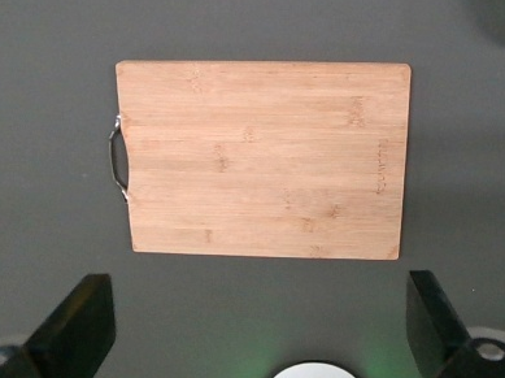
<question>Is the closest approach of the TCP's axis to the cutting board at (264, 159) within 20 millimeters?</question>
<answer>No.</answer>
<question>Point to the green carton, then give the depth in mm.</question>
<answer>I can't see the green carton here.</answer>
